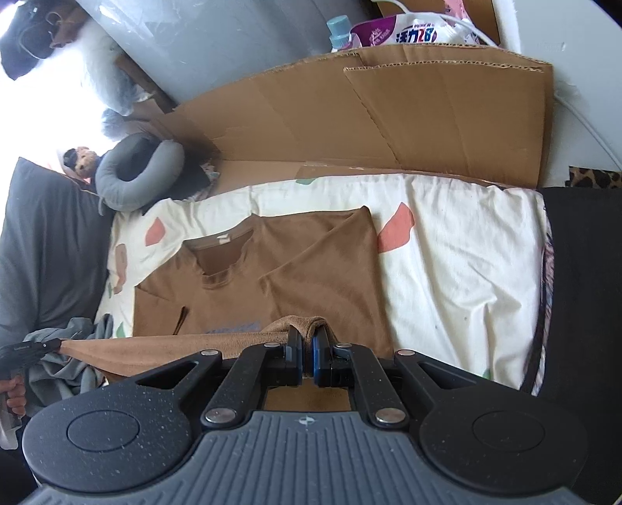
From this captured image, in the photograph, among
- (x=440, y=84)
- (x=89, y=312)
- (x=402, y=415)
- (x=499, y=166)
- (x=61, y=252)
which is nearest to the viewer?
(x=402, y=415)

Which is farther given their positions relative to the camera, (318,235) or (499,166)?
(318,235)

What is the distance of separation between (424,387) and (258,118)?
0.541 meters

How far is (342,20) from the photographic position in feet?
1.035

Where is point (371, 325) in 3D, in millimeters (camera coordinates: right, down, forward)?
(71, 67, 341)

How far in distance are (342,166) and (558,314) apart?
1.406ft

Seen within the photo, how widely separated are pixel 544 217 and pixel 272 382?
38.2 cm

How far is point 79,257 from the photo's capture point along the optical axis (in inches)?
25.25

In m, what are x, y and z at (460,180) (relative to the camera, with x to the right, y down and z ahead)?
(0.214, -0.128, 0.369)

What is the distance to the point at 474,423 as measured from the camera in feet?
0.165

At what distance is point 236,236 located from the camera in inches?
20.28

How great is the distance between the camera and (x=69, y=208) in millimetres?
596

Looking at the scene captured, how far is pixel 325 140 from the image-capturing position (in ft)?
1.529

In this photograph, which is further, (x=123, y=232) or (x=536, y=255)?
(x=123, y=232)

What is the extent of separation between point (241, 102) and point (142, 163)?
1.245 feet

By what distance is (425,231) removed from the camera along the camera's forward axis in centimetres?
36.4

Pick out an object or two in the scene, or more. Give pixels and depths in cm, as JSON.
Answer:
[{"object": "brown T-shirt", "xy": [280, 271], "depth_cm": 43.7}, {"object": "bed", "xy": [459, 263], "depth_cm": 32.3}]

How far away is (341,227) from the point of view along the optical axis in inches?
16.28
